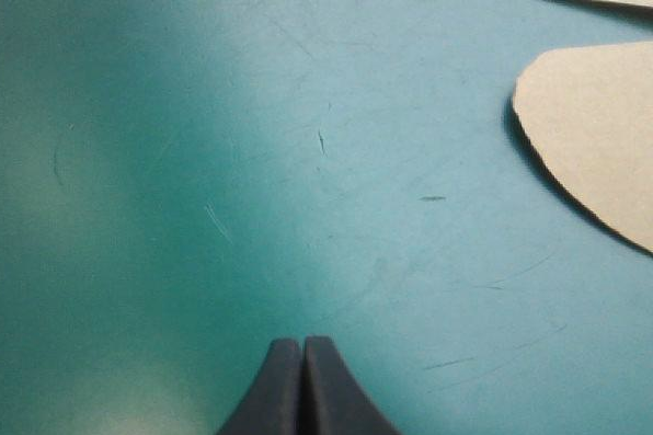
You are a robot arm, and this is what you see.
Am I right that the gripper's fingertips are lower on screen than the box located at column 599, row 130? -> yes
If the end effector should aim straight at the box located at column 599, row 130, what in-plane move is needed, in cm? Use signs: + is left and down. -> -11.0, -3.7
